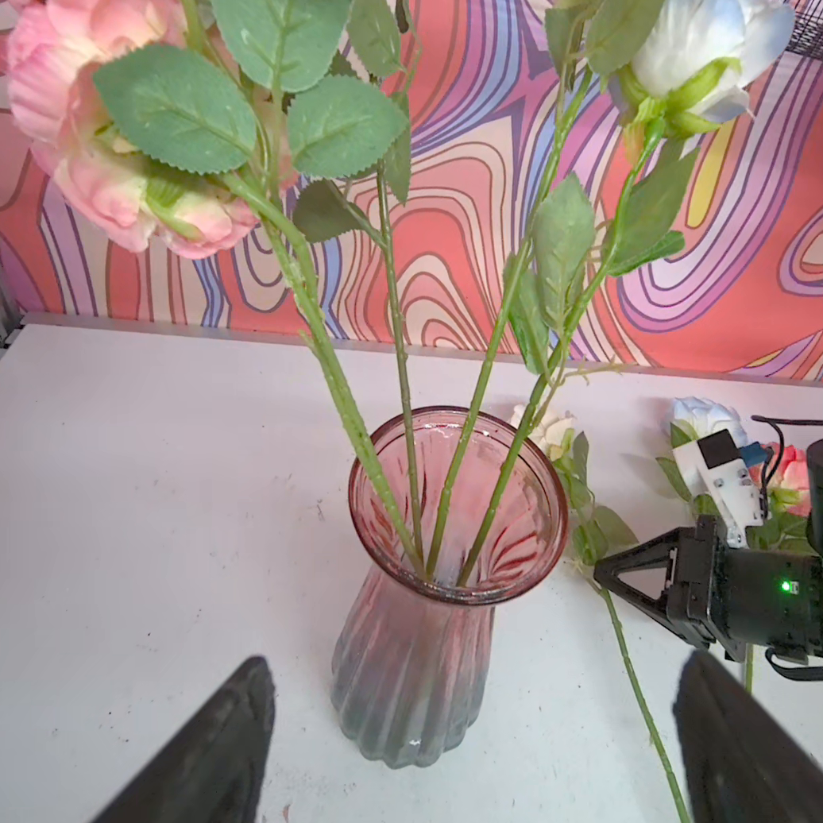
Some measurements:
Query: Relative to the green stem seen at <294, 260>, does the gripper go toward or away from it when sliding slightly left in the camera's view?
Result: Toward.
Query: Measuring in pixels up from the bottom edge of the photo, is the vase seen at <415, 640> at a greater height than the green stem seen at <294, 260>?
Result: No.
